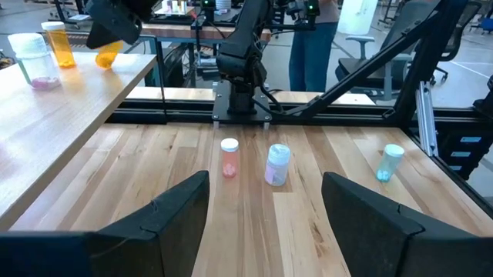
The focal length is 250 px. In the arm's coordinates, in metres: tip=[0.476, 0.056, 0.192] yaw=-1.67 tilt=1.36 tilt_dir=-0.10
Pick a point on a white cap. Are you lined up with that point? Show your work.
White cap: at (394, 150)
Where the gripper would land, going straight down: below the picture
Gap right in the picture ≈ 0.218 m
Gap up in the picture ≈ 0.236 m
Picture right, in the arm's axes = (cos(yaw), sin(yaw)) = (cos(-1.67), sin(-1.67)) = (-0.099, -0.995)
Picture up, in the arm's axes = (-sin(yaw), cos(yaw)) = (0.995, -0.099)
Move = gap right × picture right + gap up × picture up = 0.218 × (-0.099, -0.995) + 0.236 × (0.995, -0.099) = (0.213, -0.240) m
New position = tip + move = (0.476, 0.056) + (0.213, -0.240) = (0.689, -0.184) m
Length of the move = √(0.213² + (-0.240)²) = 0.321 m
Lined up (within 0.02 m)? 0.321 ≥ 0.02, so no
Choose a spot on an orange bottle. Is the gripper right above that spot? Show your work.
Orange bottle: at (54, 27)
Where the gripper would land, going straight down: below the picture
Gap right in the picture ≈ -0.285 m
Gap up in the picture ≈ 0.293 m
Picture right, in the arm's axes = (cos(yaw), sin(yaw)) = (cos(-1.67), sin(-1.67)) = (-0.099, -0.995)
Picture up, in the arm's axes = (-sin(yaw), cos(yaw)) = (0.995, -0.099)
Move = gap right × picture right + gap up × picture up = -0.285 × (-0.099, -0.995) + 0.293 × (0.995, -0.099) = (0.320, 0.255) m
New position = tip + move = (0.476, 0.056) + (0.320, 0.255) = (0.796, 0.311) m
Length of the move = √(0.320² + 0.255²) = 0.409 m
Lined up (within 0.02 m)? 0.409 ≥ 0.02, so no
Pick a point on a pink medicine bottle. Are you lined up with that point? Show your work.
Pink medicine bottle: at (229, 143)
Where the gripper would land, going straight down: below the picture
Gap right in the picture ≈ -0.037 m
Gap up in the picture ≈ 0.236 m
Picture right, in the arm's axes = (cos(yaw), sin(yaw)) = (cos(-1.67), sin(-1.67)) = (-0.099, -0.995)
Picture up, in the arm's axes = (-sin(yaw), cos(yaw)) = (0.995, -0.099)
Move = gap right × picture right + gap up × picture up = -0.037 × (-0.099, -0.995) + 0.236 × (0.995, -0.099) = (0.238, 0.013) m
New position = tip + move = (0.476, 0.056) + (0.238, 0.013) = (0.714, 0.069) m
Length of the move = √(0.238² + 0.013²) = 0.238 m
Lined up (within 0.02 m)? 0.238 ≥ 0.02, so no
